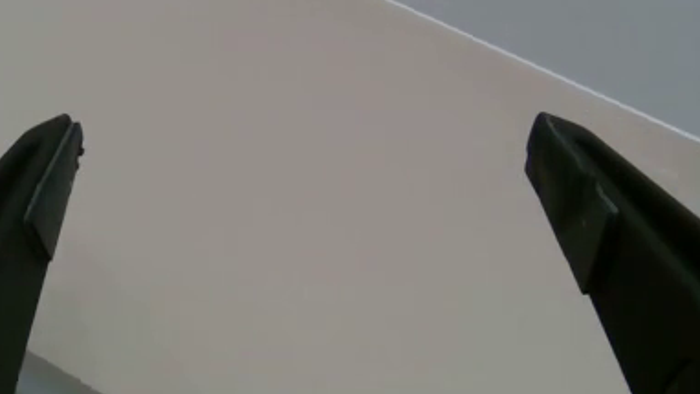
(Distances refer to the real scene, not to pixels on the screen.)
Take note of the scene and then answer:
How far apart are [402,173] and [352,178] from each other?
3.8cm

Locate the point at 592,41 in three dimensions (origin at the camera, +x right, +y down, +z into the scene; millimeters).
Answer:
(261, -172, 684)

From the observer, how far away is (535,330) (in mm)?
374

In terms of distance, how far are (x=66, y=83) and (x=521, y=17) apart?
1.642ft

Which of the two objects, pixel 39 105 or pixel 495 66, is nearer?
pixel 39 105

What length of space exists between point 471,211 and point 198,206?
18.2cm

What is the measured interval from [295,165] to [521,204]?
16.0 centimetres

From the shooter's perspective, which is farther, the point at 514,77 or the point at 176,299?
the point at 514,77

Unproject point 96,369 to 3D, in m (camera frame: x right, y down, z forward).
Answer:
(-0.121, 0.082, 0.278)

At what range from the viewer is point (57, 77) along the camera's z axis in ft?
1.207

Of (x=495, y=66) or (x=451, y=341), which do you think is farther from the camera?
(x=495, y=66)

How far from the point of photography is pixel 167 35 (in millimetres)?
427

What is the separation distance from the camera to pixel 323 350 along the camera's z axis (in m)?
0.321

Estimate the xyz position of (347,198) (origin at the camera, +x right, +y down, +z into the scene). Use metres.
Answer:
(-0.003, 0.001, 0.388)

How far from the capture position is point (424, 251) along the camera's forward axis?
0.382 meters

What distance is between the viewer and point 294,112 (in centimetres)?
41.8

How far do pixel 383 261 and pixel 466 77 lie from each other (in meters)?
0.209

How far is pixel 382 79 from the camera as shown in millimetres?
472

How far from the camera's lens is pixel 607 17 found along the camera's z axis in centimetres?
67.2

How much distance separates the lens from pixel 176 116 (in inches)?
15.08

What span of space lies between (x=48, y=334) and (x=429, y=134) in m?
0.288
